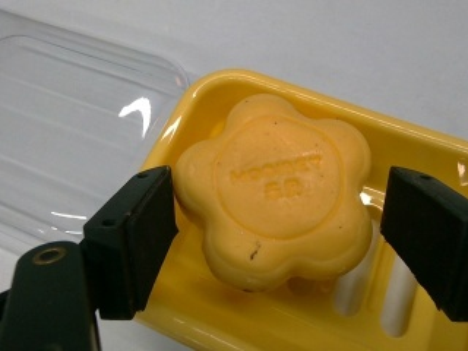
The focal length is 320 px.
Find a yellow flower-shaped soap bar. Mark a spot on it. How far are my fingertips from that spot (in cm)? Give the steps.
Where the fingertips would meet: at (276, 193), depth ≈ 11.2 cm
Yellow flower-shaped soap bar: at (269, 179), depth ≈ 9.2 cm
Ahead = object depth − fingertip depth = 9.2 − 11.2 = -2.0 cm
Right of the fingertips ≈ -0.3 cm
Down from the fingertips ≈ -0.5 cm
Straight-line distance = √(ahead² + right² + down²) = √((-2.0)² + (-0.3)² + (-0.5)²) = 2.1 cm
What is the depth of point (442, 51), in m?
0.163
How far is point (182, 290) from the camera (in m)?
0.110
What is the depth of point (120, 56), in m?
0.168
